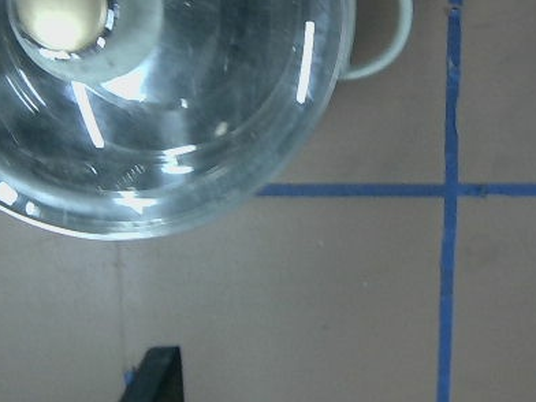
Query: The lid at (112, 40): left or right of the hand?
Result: I'm going with left.
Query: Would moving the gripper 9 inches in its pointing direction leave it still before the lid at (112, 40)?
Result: no
